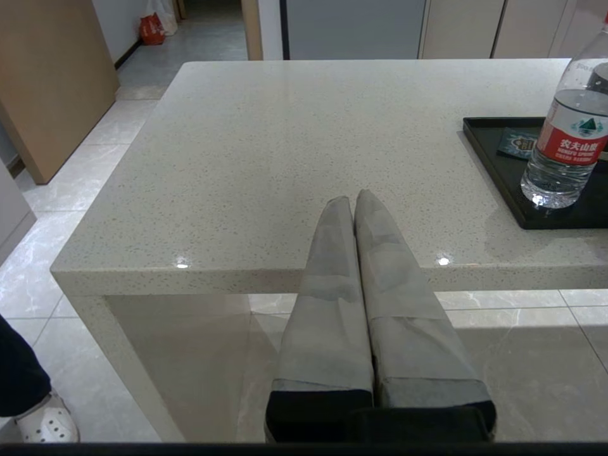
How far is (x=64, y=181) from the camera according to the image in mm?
2349

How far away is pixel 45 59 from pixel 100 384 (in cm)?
191.9

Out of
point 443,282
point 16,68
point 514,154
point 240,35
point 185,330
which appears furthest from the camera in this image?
point 240,35

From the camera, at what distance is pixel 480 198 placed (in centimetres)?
51.6

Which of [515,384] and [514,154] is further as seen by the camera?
[515,384]

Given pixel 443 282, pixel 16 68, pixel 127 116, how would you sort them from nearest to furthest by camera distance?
1. pixel 443 282
2. pixel 16 68
3. pixel 127 116

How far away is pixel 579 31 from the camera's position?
2.005 metres

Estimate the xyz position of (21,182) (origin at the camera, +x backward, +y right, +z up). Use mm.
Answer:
(-2326, -1561, 254)

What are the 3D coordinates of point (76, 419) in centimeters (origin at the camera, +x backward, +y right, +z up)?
(-132.7, -72.5, -61.2)

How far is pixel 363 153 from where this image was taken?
23.83 inches

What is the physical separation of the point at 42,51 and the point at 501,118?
256.4 centimetres

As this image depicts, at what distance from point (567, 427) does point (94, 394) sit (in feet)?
4.901

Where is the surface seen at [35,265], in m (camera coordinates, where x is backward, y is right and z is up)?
(-1.845, -1.178, -0.166)

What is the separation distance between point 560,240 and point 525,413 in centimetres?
102.2

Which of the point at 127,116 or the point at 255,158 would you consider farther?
the point at 127,116

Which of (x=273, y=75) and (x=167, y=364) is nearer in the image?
(x=167, y=364)

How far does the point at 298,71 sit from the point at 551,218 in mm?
591

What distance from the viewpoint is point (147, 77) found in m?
3.721

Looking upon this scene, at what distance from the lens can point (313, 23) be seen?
2122 mm

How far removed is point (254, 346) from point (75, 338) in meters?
0.695

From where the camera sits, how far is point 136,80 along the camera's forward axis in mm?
3669

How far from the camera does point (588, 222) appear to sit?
45.8 cm

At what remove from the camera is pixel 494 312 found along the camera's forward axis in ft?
4.873
